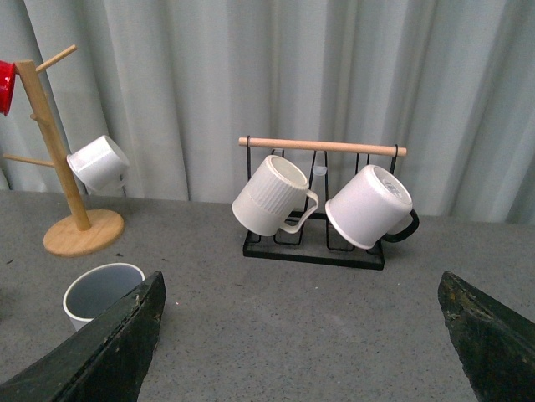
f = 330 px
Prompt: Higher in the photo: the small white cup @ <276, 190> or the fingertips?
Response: the small white cup @ <276, 190>

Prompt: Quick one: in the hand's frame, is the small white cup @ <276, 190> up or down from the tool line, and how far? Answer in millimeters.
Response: 142 millimeters down

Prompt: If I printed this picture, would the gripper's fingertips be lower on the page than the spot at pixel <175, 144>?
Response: yes

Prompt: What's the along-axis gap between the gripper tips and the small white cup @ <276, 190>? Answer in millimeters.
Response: around 331 millimeters

